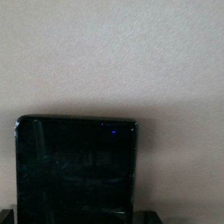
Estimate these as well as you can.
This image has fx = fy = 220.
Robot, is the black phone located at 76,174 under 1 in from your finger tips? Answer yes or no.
no
